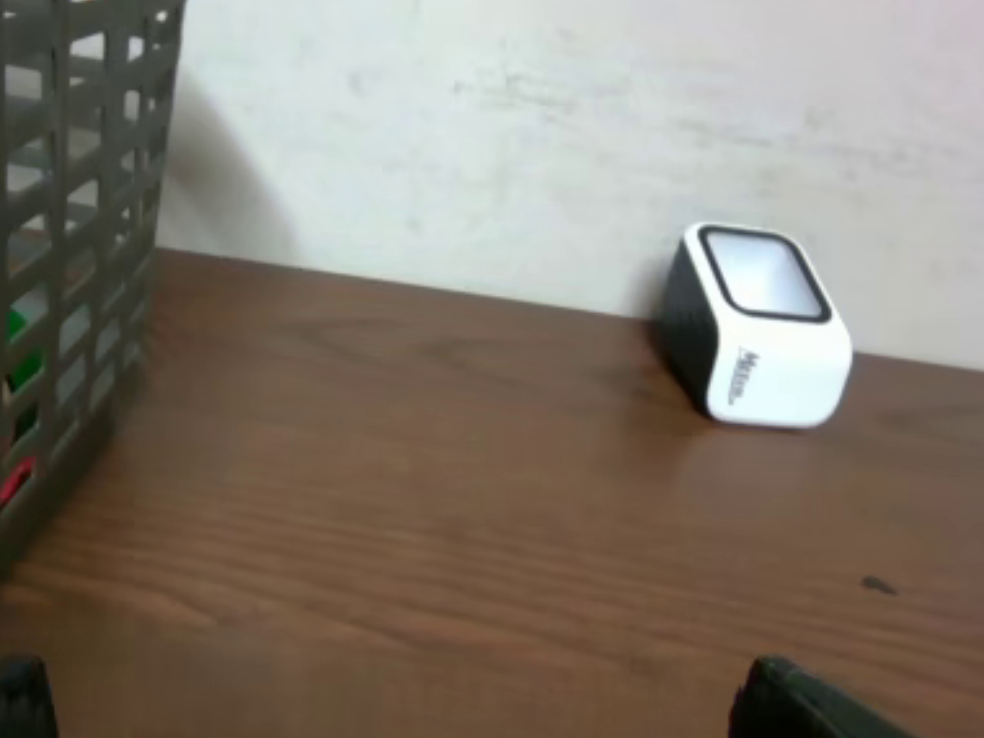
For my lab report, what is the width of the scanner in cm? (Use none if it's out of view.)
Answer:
13.1cm
